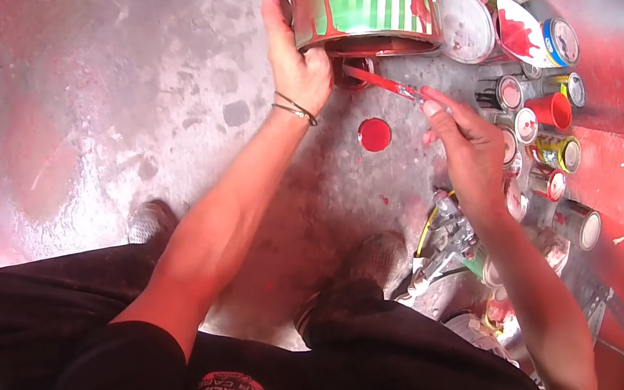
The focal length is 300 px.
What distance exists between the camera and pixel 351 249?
0.57 metres

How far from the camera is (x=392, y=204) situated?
0.56 m

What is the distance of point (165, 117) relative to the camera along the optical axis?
0.48 meters

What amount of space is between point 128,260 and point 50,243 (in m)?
0.35

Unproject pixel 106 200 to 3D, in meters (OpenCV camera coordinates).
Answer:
(-0.405, 0.002, 0.501)

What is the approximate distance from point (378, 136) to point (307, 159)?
132 mm

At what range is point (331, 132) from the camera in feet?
1.71

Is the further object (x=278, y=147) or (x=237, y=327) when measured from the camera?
(x=237, y=327)

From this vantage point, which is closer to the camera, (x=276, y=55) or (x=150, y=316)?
(x=150, y=316)

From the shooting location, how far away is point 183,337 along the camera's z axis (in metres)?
0.23

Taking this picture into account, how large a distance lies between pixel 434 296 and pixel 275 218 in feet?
1.34

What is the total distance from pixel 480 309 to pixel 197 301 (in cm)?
71.0

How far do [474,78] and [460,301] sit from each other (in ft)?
1.68

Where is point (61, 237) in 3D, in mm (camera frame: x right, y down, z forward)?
(-560, 82, 504)

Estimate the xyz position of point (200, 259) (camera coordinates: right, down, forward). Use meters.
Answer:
(-0.112, 0.064, 0.284)

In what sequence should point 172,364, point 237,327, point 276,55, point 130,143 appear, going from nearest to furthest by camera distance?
1. point 172,364
2. point 276,55
3. point 130,143
4. point 237,327

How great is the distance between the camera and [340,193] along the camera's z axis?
545 mm

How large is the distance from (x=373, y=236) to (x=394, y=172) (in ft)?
0.42

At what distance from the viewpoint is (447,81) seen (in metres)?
0.52

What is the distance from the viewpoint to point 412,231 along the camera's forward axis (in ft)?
1.90

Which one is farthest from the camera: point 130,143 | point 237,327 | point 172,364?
point 237,327

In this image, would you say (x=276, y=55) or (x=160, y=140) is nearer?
(x=276, y=55)

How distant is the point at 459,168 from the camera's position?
0.29 meters
